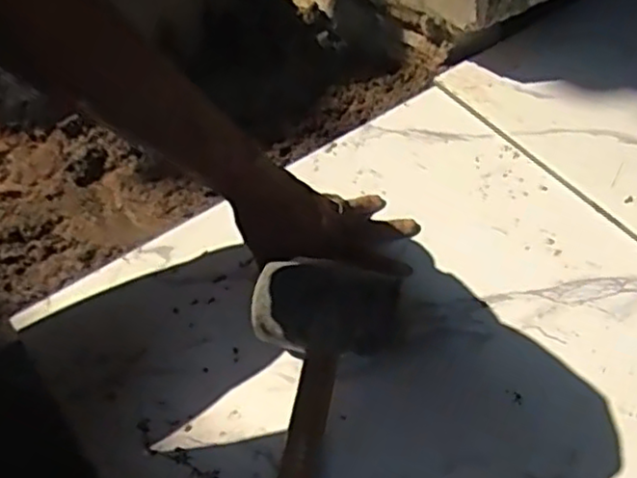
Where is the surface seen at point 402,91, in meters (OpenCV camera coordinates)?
(0.100, -0.169, 0.794)

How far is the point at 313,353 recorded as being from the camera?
0.51m

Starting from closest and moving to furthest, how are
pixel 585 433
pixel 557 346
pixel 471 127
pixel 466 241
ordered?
pixel 585 433 < pixel 557 346 < pixel 466 241 < pixel 471 127

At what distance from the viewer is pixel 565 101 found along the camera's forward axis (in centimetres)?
68.2

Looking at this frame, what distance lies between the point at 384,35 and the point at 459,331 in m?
0.46

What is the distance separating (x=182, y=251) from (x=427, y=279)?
0.23 metres

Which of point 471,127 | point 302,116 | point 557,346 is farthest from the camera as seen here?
point 302,116

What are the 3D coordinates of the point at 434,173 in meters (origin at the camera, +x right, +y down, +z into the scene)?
(0.116, -0.063, 0.662)

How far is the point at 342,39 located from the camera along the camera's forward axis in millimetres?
911

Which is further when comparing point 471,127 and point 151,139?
point 471,127

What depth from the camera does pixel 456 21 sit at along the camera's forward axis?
676mm

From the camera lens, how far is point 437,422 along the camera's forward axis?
489 millimetres

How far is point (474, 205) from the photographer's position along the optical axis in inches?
24.61

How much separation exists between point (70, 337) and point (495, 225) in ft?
1.26

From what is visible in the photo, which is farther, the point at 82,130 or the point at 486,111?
the point at 82,130

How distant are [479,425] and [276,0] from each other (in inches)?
26.95

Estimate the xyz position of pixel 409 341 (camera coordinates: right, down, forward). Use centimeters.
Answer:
(7.4, 8.3, 53.0)

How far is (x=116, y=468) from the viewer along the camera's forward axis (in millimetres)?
517

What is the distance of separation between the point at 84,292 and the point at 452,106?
1.325ft

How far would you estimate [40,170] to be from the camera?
2.711 ft

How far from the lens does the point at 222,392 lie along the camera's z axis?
54.3cm

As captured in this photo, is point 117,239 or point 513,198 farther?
point 117,239

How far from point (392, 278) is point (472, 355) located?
9.9cm
